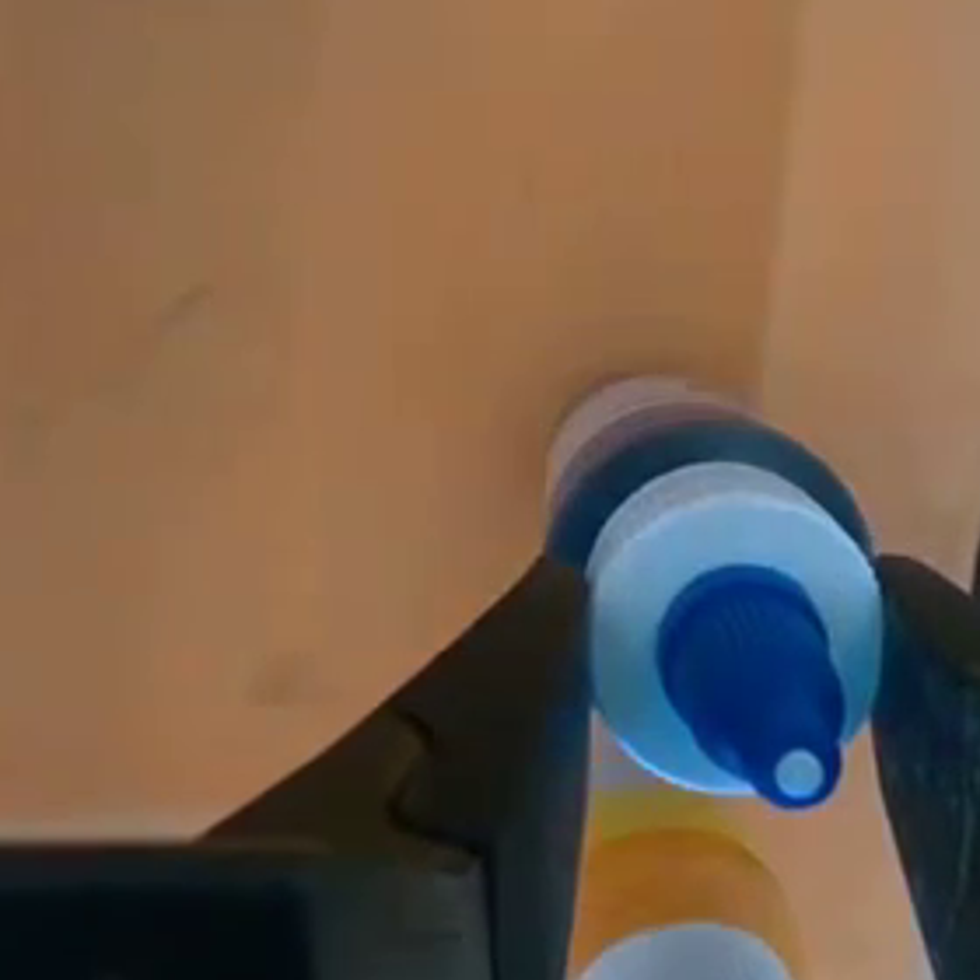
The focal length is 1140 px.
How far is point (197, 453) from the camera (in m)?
0.184
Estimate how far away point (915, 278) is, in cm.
19.7
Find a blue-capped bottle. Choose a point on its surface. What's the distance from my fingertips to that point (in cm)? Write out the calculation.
Where the fingertips would meet: pixel (714, 633), depth ≈ 10.9 cm
Blue-capped bottle: pixel (708, 523), depth ≈ 9.7 cm
Forward = object depth - fingertip depth = 9.7 - 10.9 = -1.2 cm
Right of the fingertips ≈ -0.2 cm
Down from the fingertips ≈ -1.1 cm
Total distance = √(forward² + right² + down²) = √((-1.2)² + (-0.2)² + (-1.1)²) = 1.6 cm
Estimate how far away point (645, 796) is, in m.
0.139
